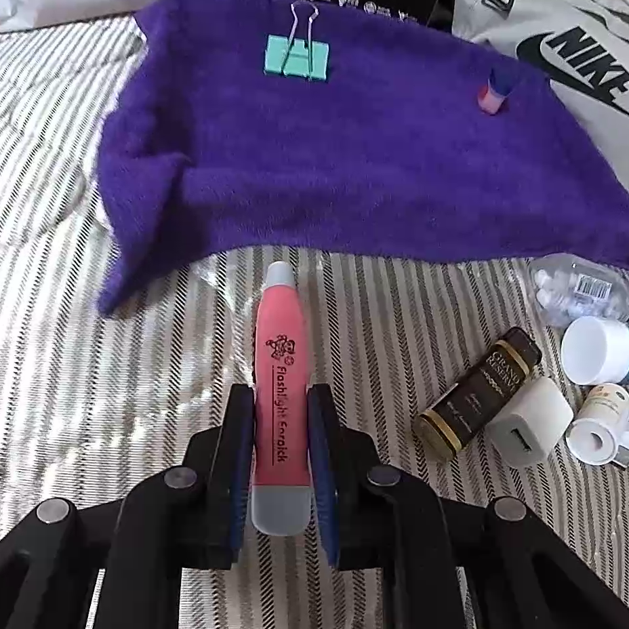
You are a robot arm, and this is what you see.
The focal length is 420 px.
Prompt: Work out which of the pink pen seen at (279,362) and the eraser seen at (494,91) is closer to the camera. Format: JSON
Response: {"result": "pink pen"}

Prompt: which one is more distant the clip seen at (297,54) or the plug seen at (532,423)
Format: JSON
Response: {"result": "clip"}

Prompt: Set the gripper width for the pink pen seen at (279,362): how wide is it (mm)? Roughly is fine. Format: JSON
Response: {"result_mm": 15}

